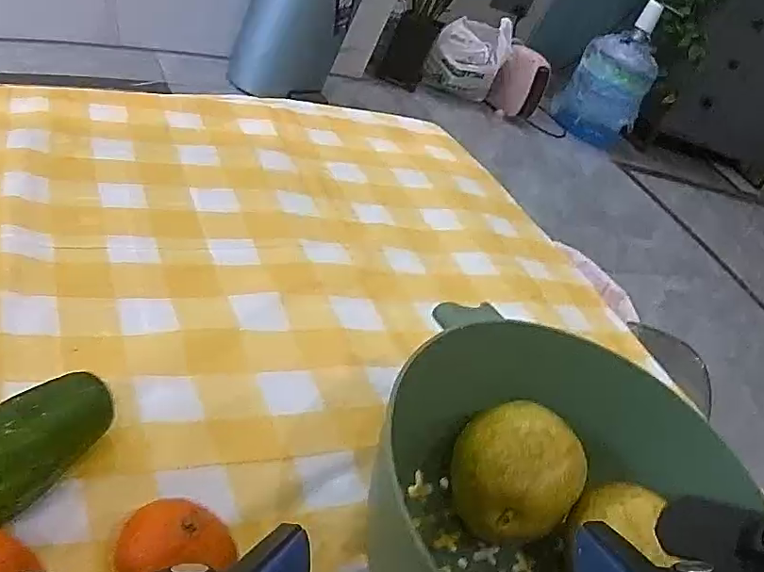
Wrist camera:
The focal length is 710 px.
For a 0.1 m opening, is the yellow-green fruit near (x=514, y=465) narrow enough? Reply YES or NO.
YES
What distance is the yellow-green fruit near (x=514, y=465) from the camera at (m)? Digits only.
0.292
